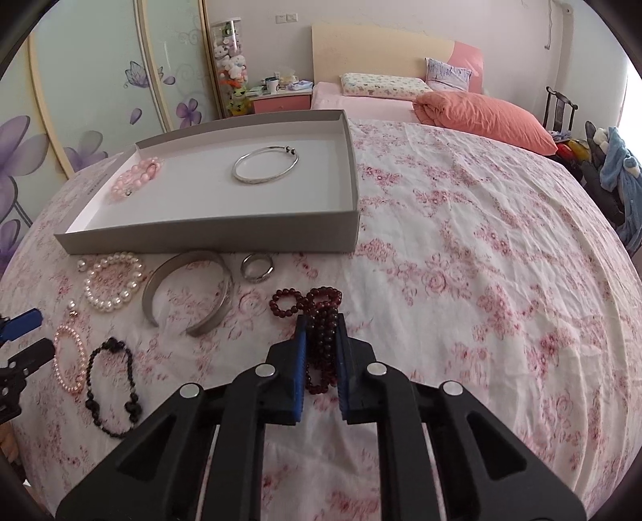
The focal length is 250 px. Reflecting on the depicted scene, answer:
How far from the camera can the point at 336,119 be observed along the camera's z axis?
0.272 metres

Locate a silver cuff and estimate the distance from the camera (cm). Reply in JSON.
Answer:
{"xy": [189, 293], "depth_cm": 14.7}

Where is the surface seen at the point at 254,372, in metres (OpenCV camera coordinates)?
(-0.022, 0.037, 0.075)

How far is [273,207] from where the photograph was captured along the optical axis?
0.636ft

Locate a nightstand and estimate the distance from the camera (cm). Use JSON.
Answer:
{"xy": [281, 100], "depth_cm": 155.6}

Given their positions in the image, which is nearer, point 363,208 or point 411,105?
point 363,208

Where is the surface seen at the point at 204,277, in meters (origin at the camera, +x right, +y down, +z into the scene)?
(-0.079, 0.012, 0.155)

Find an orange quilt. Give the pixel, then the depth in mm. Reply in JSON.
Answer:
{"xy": [482, 116], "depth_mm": 768}

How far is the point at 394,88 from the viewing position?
1.322 metres

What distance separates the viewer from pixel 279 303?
0.142 meters

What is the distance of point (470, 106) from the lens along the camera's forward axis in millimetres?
786

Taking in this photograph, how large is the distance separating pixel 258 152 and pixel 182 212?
11.2 centimetres

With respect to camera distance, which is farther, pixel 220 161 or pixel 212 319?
pixel 220 161

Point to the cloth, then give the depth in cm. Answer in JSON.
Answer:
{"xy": [482, 261], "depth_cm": 15.3}

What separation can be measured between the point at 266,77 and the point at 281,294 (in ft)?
7.331

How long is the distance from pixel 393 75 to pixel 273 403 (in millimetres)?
2248

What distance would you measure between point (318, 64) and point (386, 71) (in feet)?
1.816

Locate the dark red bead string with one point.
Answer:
(317, 317)

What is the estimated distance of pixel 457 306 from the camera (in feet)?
0.437

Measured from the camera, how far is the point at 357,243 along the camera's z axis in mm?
168

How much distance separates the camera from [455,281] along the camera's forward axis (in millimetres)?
144

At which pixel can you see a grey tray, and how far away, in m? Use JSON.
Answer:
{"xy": [209, 237], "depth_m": 0.150}

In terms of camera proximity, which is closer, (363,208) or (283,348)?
(283,348)
